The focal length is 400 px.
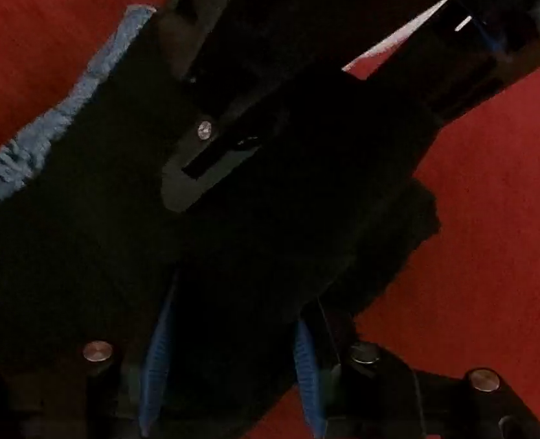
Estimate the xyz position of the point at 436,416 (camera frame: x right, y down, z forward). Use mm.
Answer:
(35, 42, 72)

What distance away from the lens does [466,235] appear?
0.168m

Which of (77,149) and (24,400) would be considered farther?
(77,149)

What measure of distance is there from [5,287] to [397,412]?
0.167 m

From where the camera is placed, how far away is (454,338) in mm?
155

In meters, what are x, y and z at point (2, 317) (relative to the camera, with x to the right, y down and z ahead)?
(-0.117, 0.048, 0.145)

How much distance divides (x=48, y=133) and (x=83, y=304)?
3.85 inches

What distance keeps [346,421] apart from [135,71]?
17.5 centimetres

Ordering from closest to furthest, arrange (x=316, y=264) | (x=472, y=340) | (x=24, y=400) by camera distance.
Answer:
(x=24, y=400) → (x=316, y=264) → (x=472, y=340)

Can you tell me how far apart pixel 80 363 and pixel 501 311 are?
0.539ft

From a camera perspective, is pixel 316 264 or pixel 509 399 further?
pixel 316 264

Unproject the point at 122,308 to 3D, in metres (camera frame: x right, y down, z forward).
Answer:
(-0.056, 0.035, 0.143)

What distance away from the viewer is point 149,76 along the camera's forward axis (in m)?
0.176

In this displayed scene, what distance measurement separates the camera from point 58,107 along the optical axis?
0.185 meters

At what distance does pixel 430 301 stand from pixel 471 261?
0.027 meters

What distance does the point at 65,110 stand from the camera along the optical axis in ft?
0.603

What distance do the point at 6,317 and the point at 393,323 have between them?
0.553ft

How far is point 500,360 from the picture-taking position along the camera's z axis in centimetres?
15.1

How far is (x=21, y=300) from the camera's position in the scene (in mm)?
149

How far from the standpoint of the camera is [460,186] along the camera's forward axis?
0.579 ft

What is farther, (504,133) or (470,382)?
(504,133)

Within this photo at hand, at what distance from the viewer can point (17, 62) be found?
21.6 cm

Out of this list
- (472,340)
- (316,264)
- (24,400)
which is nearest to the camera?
(24,400)
